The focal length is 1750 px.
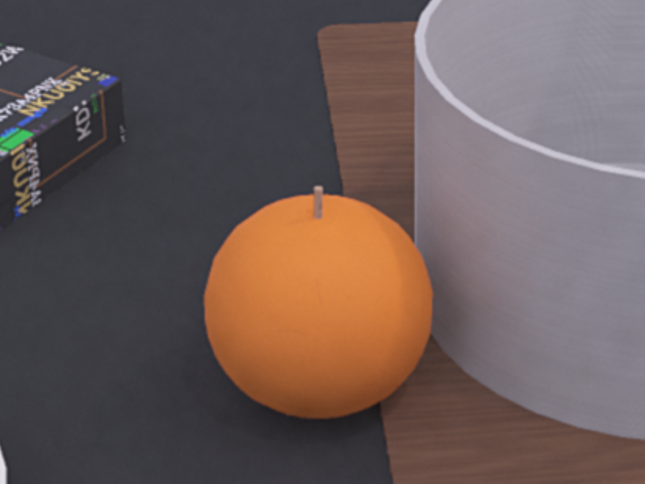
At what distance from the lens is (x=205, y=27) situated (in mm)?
784

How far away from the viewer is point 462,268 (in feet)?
1.806

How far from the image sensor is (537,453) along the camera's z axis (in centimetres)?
53.6

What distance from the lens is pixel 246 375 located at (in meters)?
0.526

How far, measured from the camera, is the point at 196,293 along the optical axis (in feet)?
2.002

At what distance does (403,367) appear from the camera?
52.8 cm
